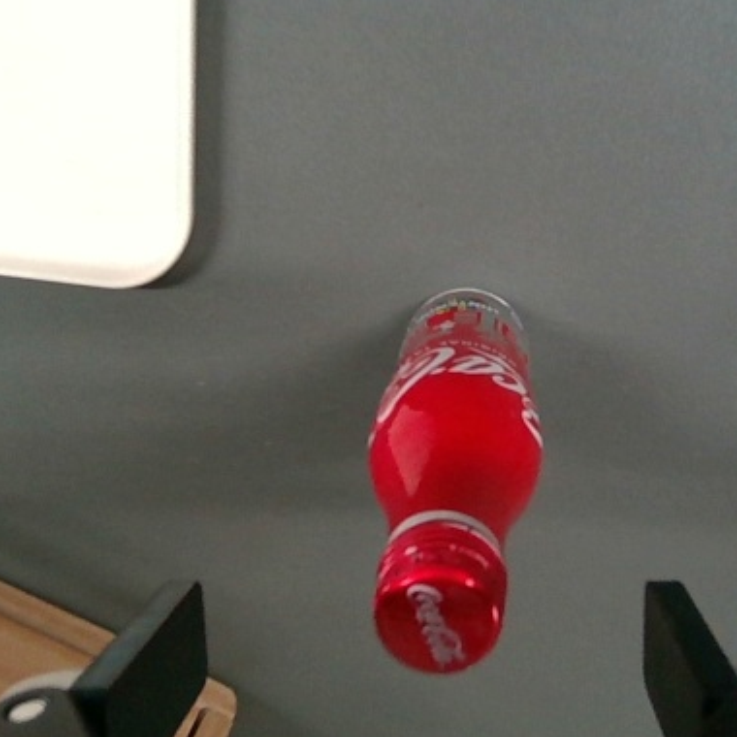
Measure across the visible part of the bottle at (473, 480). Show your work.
True size ≈ 4.5 cm
Edges: (373, 480), (536, 480)
Apparent size = 536 − 373 = 163 px
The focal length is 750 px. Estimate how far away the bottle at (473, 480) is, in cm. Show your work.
Depth = focal length × true size ÷ apparent size = 750 × 4.5 ÷ 163 = 20.7 cm
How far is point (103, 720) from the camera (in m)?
0.104
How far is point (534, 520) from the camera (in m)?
0.345
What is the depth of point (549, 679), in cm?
37.3
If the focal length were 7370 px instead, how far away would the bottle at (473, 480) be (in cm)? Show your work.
Depth = focal length × true size ÷ apparent size = 7370 × 4.5 ÷ 163 = 203.5 cm
